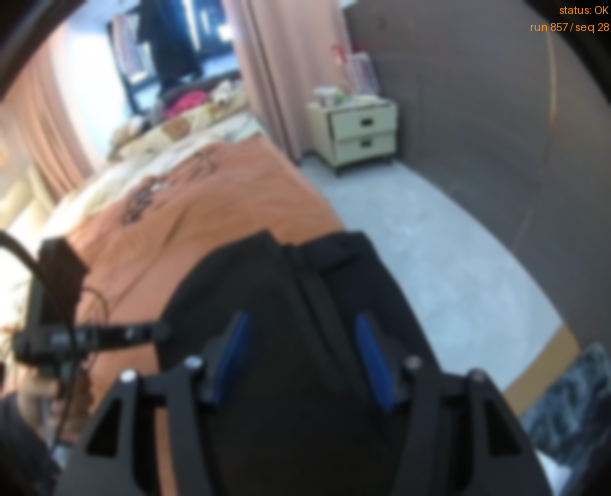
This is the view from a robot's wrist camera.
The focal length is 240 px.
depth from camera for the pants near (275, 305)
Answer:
About 0.241 metres.
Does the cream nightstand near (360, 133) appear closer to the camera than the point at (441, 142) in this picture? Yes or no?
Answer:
No.
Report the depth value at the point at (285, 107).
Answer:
About 1.498 metres.
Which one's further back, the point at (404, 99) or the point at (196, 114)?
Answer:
The point at (196, 114).
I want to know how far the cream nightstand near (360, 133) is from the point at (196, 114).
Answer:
About 1.214 metres.
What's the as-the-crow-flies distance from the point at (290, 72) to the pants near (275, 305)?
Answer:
About 1.746 metres.
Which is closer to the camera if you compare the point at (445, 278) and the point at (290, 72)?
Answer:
The point at (445, 278).
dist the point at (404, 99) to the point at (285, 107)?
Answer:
About 0.839 metres.
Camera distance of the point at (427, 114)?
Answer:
About 1.061 metres.
